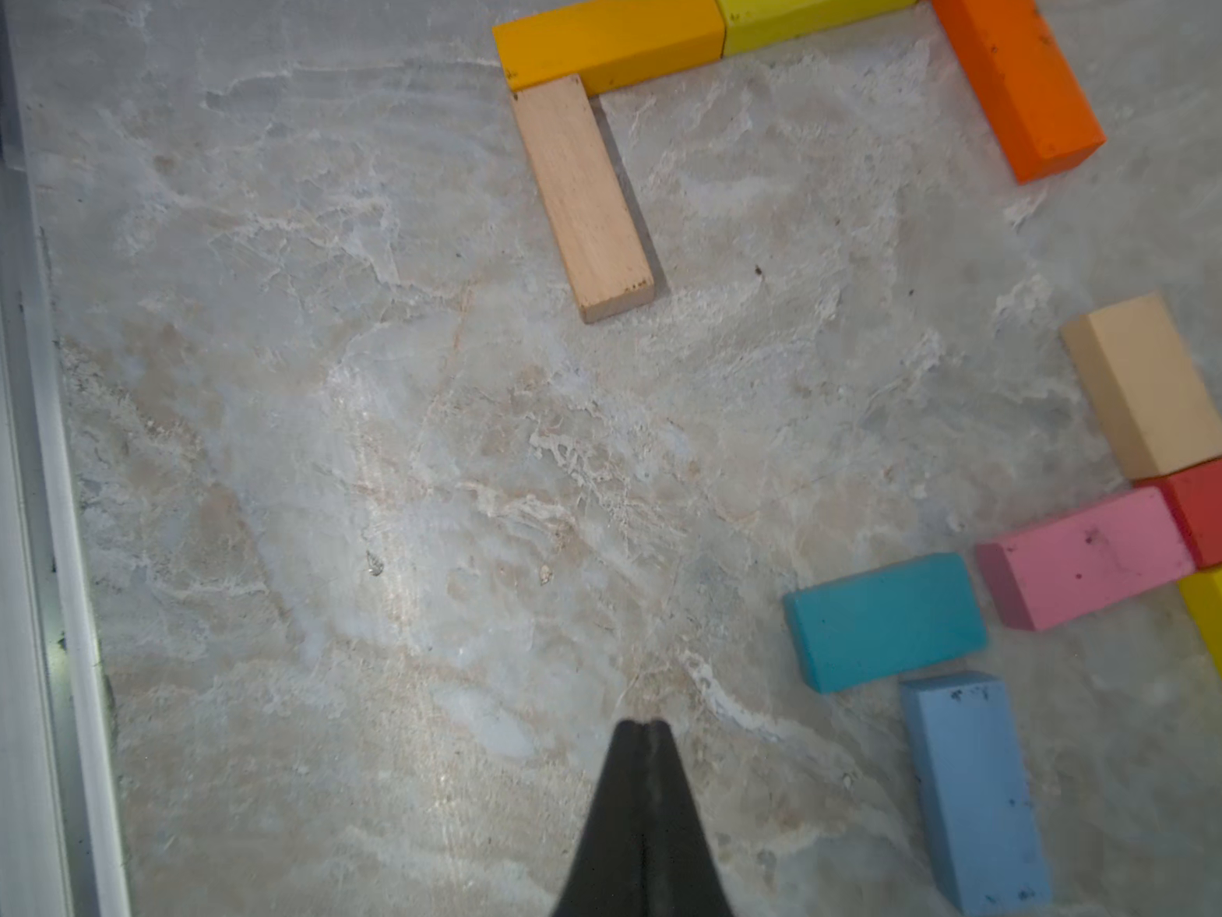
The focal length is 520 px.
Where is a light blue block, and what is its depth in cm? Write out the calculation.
Location: (989, 865)
Edge pixels: (921, 805), (1026, 781)
Apparent span = √((1026 - 921)² + (805 - 781)²) = 108 px
Actual span ≈ 3.4 cm
Depth = focal length · actual span / apparent span = 520 · 3.4 / 108 = 16.4 cm
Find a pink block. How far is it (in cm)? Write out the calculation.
Location: (1093, 557)
Edge pixels: (992, 594), (1177, 527)
Apparent span = √((1177 - 992)² + (594 - 527)²) = 197 px
Actual span ≈ 6.7 cm
Depth = focal length · actual span / apparent span = 520 · 6.7 / 197 = 17.7 cm
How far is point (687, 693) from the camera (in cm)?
18.4
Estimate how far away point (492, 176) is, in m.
0.217
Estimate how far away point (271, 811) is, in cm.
17.3
